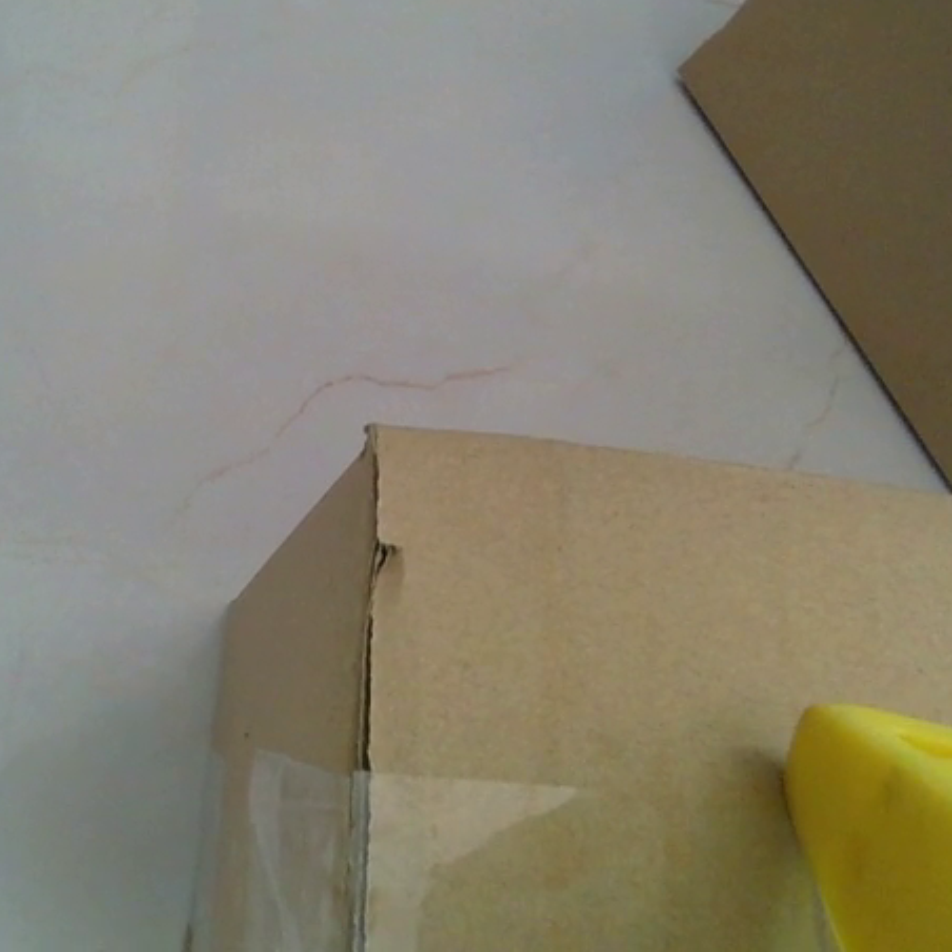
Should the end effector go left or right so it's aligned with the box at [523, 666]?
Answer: right
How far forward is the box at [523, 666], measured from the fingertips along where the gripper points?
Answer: about 0.6 cm
